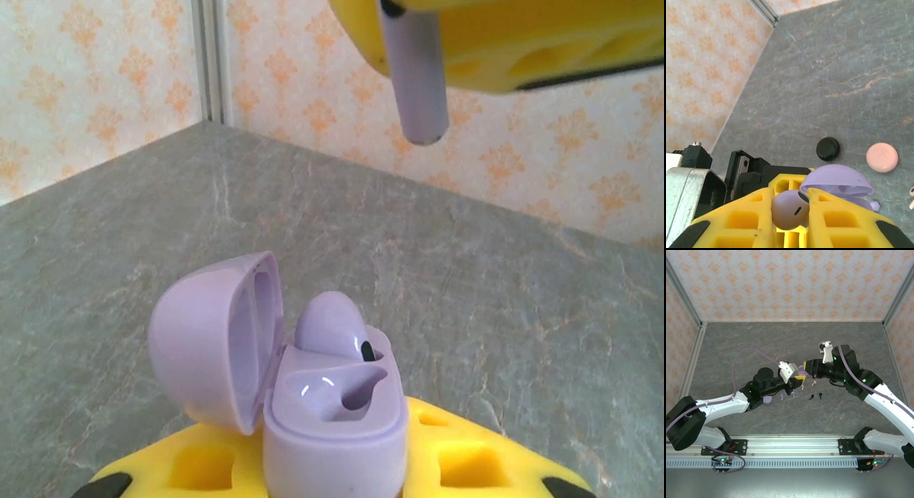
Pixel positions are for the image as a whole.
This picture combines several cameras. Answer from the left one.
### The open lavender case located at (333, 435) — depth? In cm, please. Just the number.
5.5

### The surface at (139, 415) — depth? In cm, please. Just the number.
31.2

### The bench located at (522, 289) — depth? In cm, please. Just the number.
45.6

